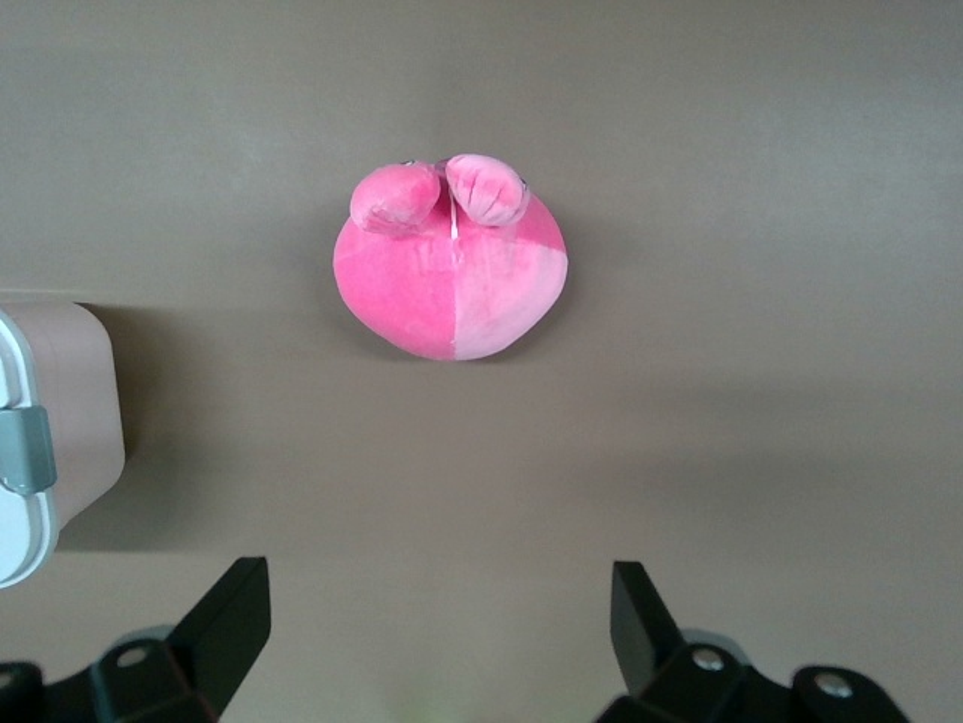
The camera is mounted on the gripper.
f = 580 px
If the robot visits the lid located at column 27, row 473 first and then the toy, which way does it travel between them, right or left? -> right
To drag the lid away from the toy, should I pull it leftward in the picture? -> yes
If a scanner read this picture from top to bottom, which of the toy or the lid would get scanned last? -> the lid
